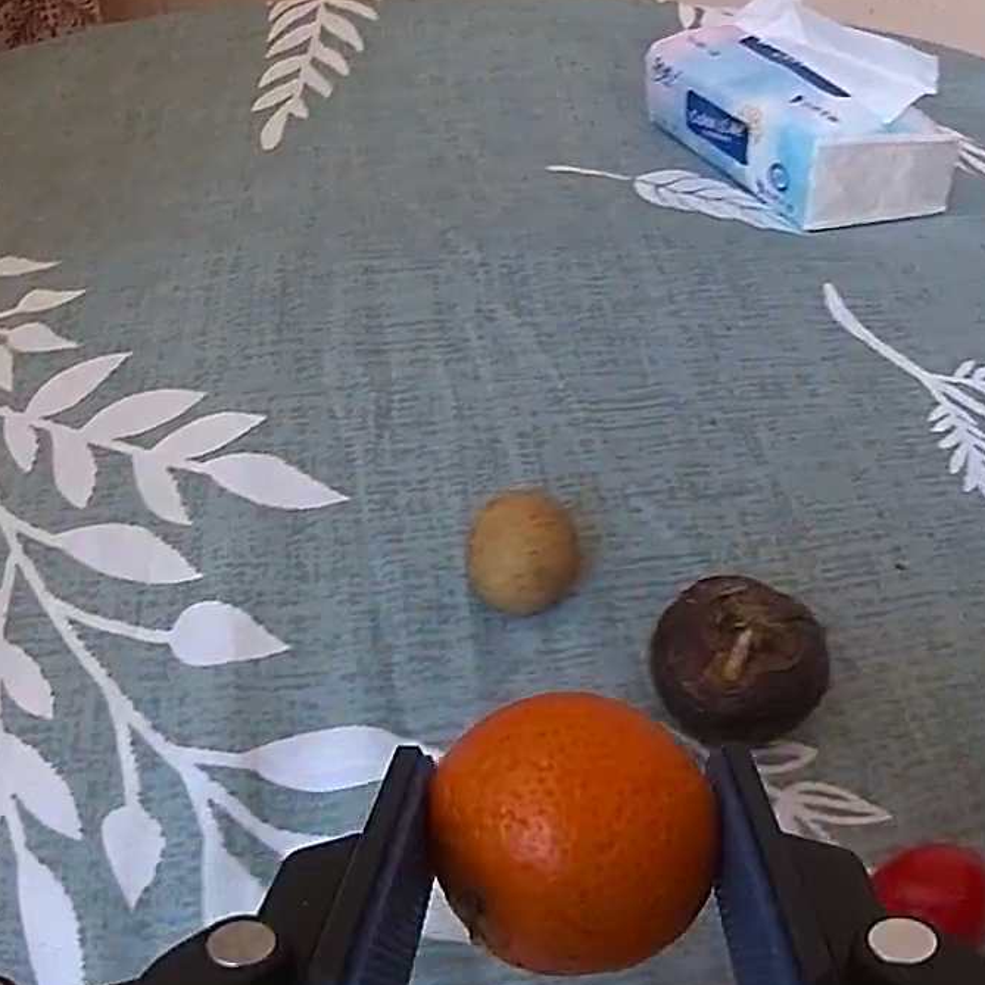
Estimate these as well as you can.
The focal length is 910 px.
**Point to the dark brown fruit.**
(739, 658)

**Where in the image do you see a tissue box, and how far from the camera (in centimetres)?**
(795, 136), 32.4 cm

**Give the pixel coordinates of the tan fruit.**
(526, 552)

